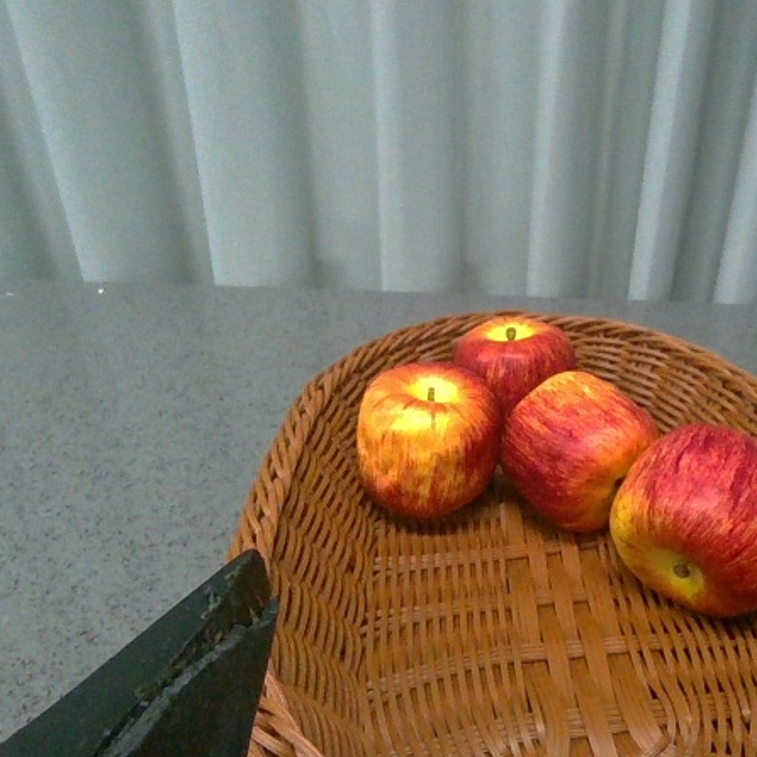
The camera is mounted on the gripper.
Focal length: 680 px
### distance left right from fingers to the apples at column 712, row 516?
2.8 inches right to line up with the apples at column 712, row 516.

### From the tips of the fingers, how far forward along the approach axis is the apples at column 712, row 516?
4.3 inches more.

